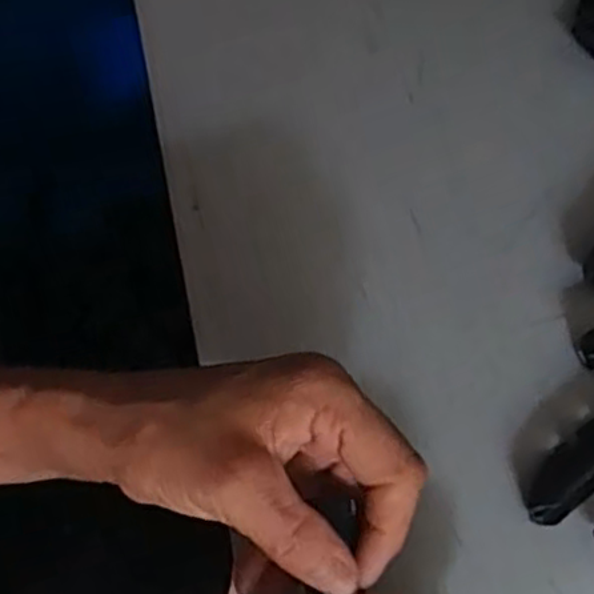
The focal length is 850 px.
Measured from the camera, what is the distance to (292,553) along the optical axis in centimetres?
26.9

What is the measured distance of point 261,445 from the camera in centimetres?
27.2

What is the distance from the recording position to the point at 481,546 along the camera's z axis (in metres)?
0.35

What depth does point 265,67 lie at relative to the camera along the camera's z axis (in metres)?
0.49

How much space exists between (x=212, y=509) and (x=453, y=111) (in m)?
0.28

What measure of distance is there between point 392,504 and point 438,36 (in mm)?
310

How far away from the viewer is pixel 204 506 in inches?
10.55

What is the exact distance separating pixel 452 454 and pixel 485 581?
0.183 feet

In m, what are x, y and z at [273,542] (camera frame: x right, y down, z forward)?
(-0.008, 0.080, 0.268)

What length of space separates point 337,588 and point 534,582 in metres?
0.12

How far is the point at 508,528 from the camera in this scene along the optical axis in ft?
1.17

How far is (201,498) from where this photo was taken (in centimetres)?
26.6

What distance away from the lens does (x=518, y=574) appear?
349mm

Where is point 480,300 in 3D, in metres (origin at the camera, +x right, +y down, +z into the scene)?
(0.090, 0.002, 0.413)

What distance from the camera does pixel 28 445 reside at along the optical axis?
0.30 meters

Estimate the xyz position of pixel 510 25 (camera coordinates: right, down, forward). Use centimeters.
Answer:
(12.2, -15.3, 49.3)
